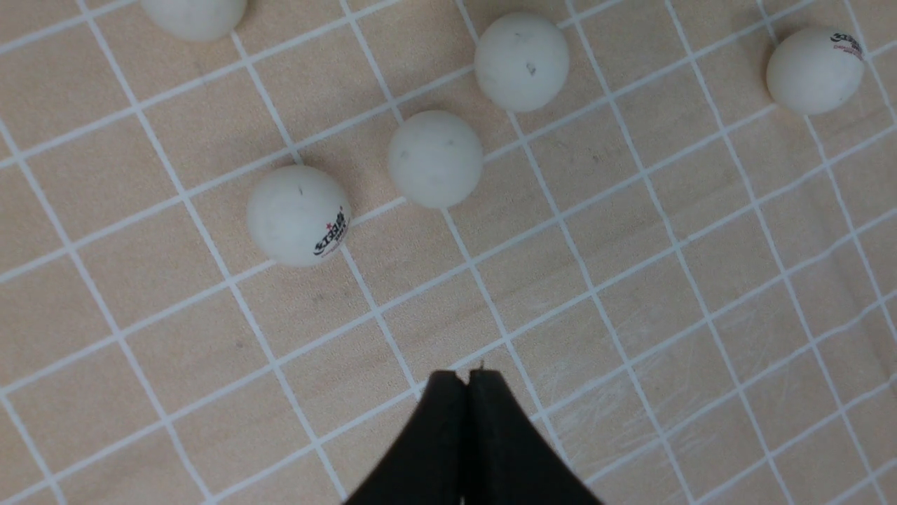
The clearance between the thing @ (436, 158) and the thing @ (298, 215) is 2 centimetres.
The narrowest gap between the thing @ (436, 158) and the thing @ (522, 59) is 2 centimetres.
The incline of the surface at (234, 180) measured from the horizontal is 0°.
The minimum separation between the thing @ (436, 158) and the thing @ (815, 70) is 15 centimetres.
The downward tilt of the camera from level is 78°.
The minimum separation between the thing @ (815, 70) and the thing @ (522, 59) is 11 centimetres.
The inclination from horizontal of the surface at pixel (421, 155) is 19°.
